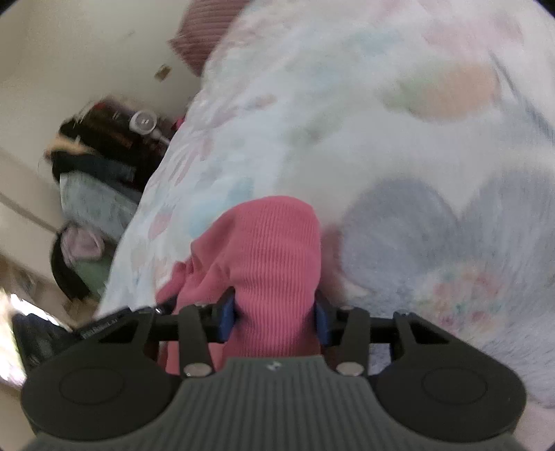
The nearer to the camera, of point (82, 82) and the blanket at (347, 121), is the blanket at (347, 121).
Measured in 3D, the distance from point (82, 82) to the blanket at (347, 121) is 125.1 inches.
Seen from the camera, of point (143, 142) and point (470, 242) the further one is point (143, 142).
The actual distance between point (470, 242) and point (143, 142) is close to 99.5 inches.
The range from the camera to point (154, 63) is 71.5 inches.
